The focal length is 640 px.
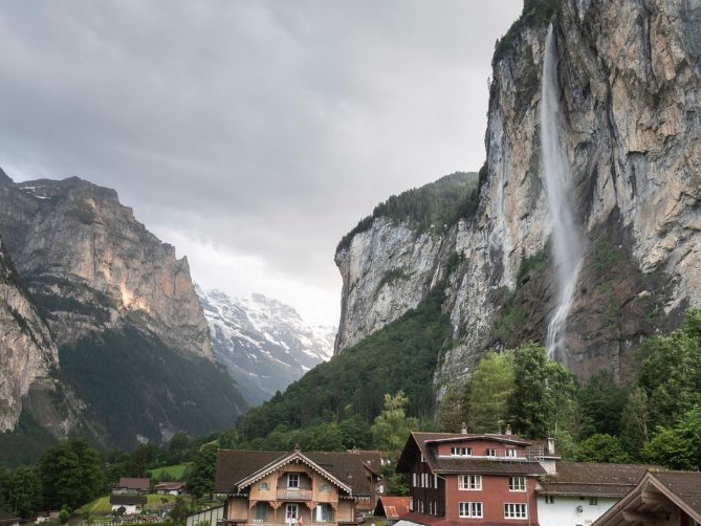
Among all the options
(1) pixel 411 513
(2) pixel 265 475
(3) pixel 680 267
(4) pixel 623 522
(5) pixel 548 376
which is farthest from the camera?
(3) pixel 680 267

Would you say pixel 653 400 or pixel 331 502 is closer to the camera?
pixel 331 502

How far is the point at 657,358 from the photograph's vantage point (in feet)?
200

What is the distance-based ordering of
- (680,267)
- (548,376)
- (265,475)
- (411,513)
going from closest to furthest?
1. (265,475)
2. (411,513)
3. (548,376)
4. (680,267)

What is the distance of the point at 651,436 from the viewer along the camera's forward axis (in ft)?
189

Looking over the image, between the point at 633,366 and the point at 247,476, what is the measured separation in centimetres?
5024

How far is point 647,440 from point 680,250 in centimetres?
3246

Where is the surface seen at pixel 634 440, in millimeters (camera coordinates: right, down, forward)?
(25415, 15930, 58541)

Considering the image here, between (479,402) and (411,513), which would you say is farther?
(479,402)

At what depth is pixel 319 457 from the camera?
6312 cm

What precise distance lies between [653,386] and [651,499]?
50.1 meters

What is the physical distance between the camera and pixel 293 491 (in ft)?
147

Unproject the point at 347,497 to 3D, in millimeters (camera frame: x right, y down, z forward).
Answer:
(-261, 16558, 45326)

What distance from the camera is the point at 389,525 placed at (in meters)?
58.5

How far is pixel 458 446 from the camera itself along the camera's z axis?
51.5 metres

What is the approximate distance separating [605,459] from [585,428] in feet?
27.1

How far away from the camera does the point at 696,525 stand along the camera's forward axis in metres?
16.0

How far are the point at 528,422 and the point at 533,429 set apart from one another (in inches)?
30.2

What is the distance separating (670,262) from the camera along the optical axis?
8107cm

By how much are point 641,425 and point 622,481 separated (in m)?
11.5

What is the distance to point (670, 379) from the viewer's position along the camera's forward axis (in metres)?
58.0

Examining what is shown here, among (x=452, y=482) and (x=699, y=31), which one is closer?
(x=452, y=482)

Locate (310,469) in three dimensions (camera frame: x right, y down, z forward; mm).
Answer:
(-2856, 14652, 45269)
